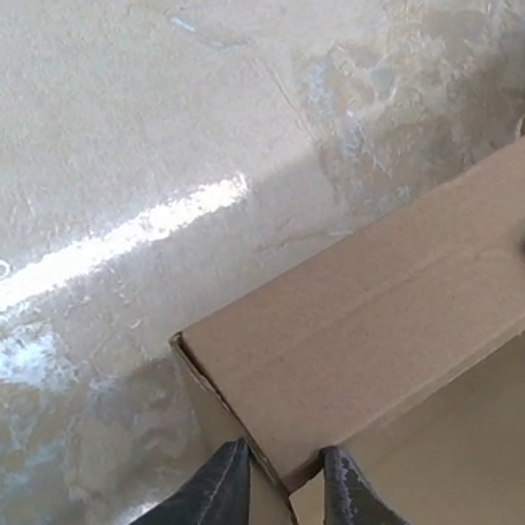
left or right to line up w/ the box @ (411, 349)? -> Right
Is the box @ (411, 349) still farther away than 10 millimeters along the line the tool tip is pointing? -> Yes
